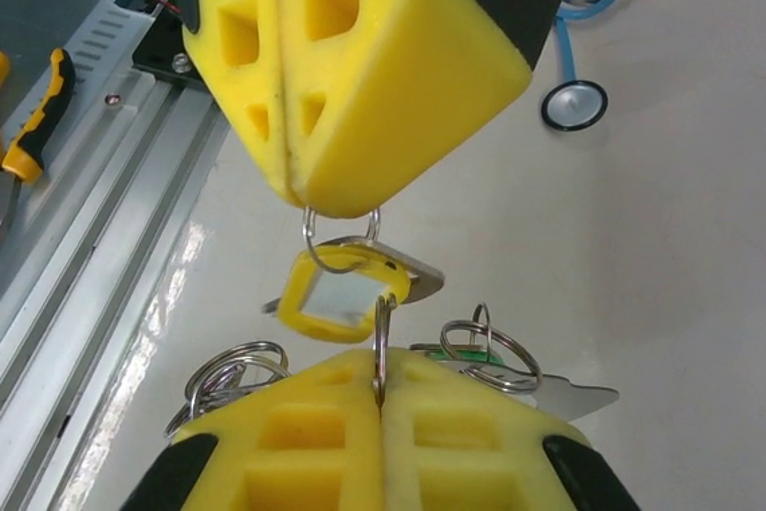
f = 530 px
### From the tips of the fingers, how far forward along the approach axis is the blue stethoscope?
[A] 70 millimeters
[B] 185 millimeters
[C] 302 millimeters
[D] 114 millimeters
C

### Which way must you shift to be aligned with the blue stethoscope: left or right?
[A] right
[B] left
A

